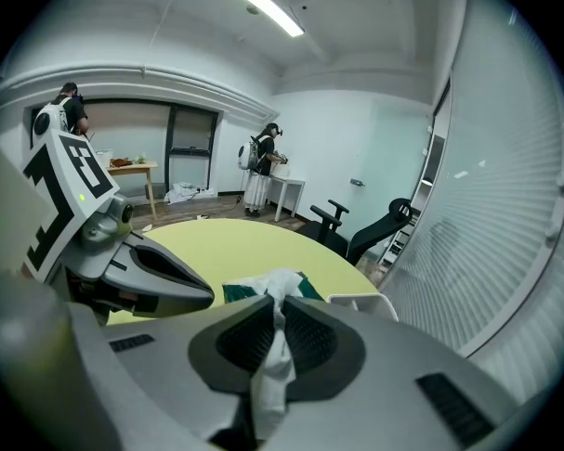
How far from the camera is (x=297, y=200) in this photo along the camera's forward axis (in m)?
2.300

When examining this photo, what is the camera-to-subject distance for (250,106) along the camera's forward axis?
1.898 meters

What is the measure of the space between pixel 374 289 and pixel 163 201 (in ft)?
8.605

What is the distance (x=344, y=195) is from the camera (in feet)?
5.951

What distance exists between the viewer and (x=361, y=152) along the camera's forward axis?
1545 mm

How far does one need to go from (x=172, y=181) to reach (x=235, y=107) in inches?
64.24

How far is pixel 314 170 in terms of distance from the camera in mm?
2031

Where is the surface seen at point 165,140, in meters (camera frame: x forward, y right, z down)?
(1.567, -1.772, -1.314)

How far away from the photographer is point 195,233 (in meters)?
0.389

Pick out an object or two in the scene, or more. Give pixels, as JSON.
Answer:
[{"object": "white tissue", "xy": [272, 363]}]

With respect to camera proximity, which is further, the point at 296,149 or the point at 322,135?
the point at 296,149

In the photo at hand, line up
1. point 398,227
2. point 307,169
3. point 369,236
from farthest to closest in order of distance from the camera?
point 307,169, point 369,236, point 398,227

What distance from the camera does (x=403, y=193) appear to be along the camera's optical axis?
1.318 meters

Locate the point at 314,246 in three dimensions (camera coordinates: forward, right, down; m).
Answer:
(0.496, 0.119, 0.076)

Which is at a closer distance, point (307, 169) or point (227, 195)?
point (307, 169)

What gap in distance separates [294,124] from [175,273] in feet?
8.717

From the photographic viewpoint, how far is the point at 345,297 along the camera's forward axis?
22.0cm

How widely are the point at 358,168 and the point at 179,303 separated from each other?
2045mm
